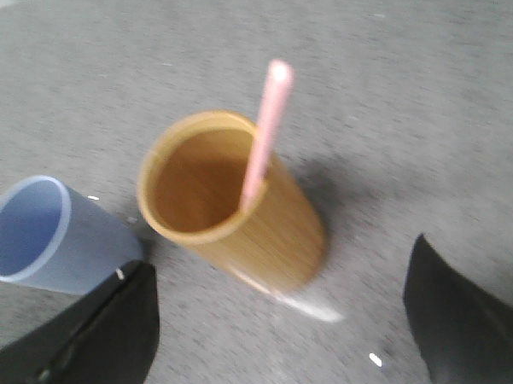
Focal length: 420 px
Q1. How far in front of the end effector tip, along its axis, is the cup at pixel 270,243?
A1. About 4.7 inches.

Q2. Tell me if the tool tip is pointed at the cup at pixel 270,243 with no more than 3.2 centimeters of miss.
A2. No.

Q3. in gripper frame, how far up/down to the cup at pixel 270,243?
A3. 2.2 inches down.

